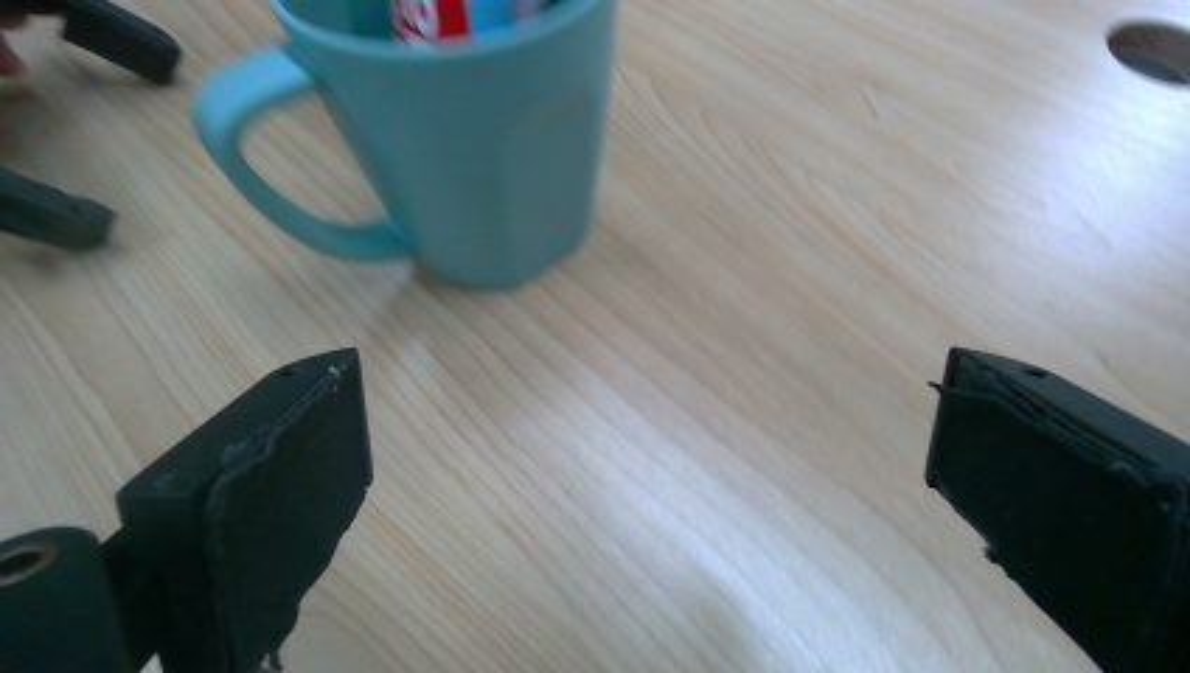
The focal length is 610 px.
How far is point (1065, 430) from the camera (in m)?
0.07
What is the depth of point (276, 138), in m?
0.26
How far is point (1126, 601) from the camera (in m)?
0.06
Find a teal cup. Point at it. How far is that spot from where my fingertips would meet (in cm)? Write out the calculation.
Where the fingertips would meet: at (642, 371), depth ≈ 11.2 cm
Teal cup: at (470, 119), depth ≈ 15.1 cm
Ahead = object depth - fingertip depth = 15.1 - 11.2 = 3.9 cm
Right of the fingertips ≈ -4.0 cm
Down from the fingertips ≈ -6.0 cm
Distance = √(ahead² + right² + down²) = √(3.9² + (-4.0)² + (-6.0)²) = 8.2 cm
